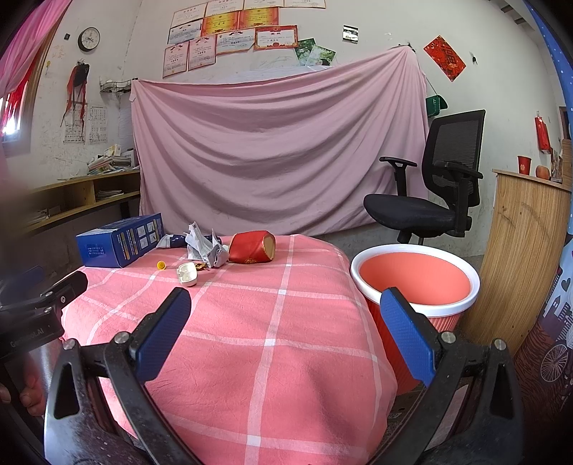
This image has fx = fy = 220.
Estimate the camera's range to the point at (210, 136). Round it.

About 113 centimeters.

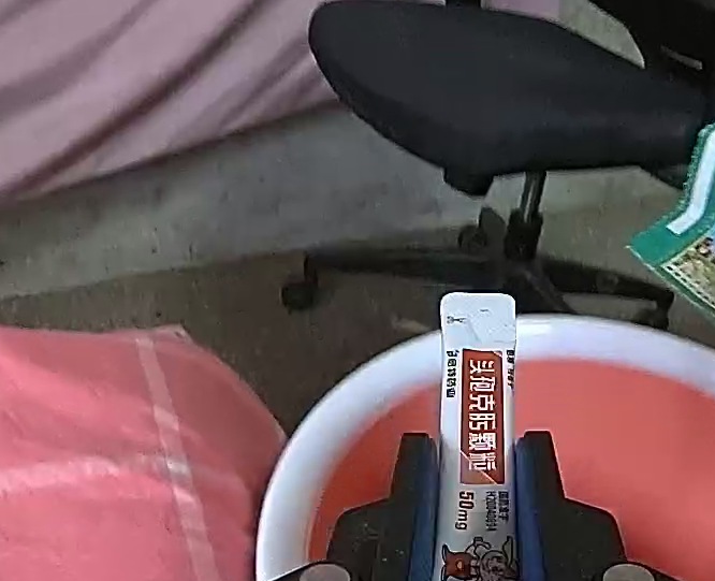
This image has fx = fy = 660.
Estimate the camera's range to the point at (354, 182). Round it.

About 121 centimeters.

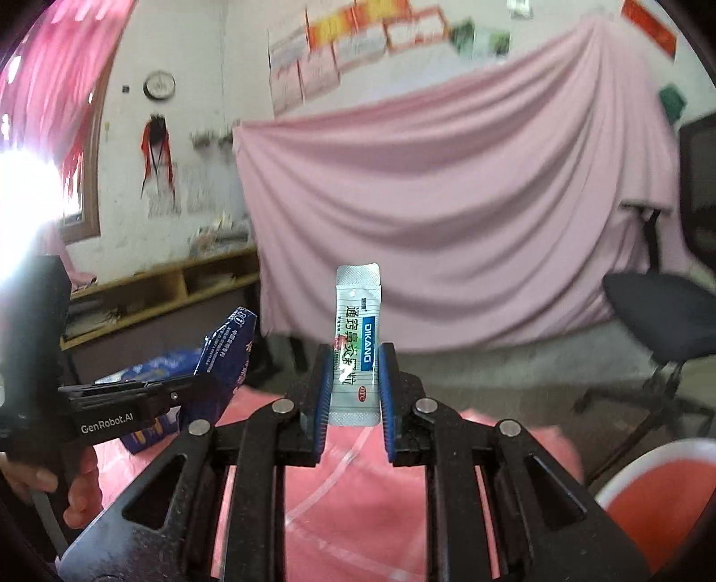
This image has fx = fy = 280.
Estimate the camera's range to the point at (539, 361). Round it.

About 85 centimeters.

